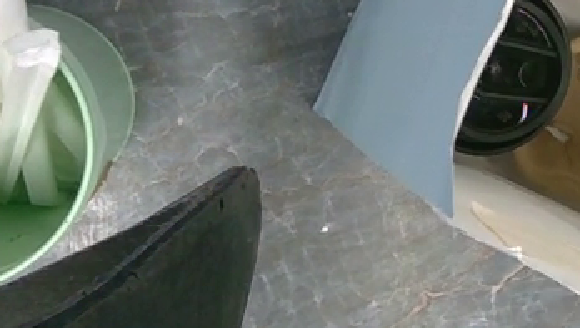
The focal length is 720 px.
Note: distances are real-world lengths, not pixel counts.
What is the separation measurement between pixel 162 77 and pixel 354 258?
158mm

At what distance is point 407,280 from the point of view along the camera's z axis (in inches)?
18.36

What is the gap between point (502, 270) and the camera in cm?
47.3

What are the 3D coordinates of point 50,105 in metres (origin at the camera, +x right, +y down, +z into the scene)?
(-0.093, -0.025, 0.315)

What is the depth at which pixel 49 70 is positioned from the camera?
242mm

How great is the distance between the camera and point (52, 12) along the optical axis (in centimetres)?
40.2

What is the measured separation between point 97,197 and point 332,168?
0.131 meters

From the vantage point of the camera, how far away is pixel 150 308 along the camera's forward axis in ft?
0.337

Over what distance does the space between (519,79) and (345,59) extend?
0.102 m

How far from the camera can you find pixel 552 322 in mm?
485

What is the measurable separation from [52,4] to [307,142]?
15.7cm

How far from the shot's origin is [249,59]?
0.431 m

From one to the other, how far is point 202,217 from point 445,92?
10.3 centimetres

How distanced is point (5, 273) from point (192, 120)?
17.5 centimetres

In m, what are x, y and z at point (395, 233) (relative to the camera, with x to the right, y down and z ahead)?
(0.067, 0.044, 0.460)

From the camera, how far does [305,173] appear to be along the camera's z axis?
1.464 feet

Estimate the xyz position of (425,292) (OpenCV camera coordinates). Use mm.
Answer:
(88, 83, 469)

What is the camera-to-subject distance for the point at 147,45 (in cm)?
42.4
